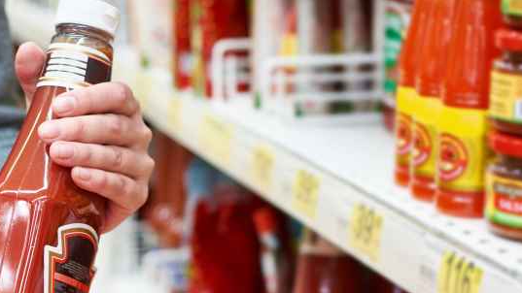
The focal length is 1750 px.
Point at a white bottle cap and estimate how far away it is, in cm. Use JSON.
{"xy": [87, 14], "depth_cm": 93.7}
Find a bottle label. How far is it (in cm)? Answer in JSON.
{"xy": [67, 288], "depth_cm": 92.7}
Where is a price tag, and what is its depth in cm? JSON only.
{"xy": [459, 283], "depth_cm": 109.6}
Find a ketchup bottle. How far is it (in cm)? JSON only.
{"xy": [38, 239], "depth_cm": 92.1}
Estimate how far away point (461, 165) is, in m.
1.17
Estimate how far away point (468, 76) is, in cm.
118.0
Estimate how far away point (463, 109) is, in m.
1.18
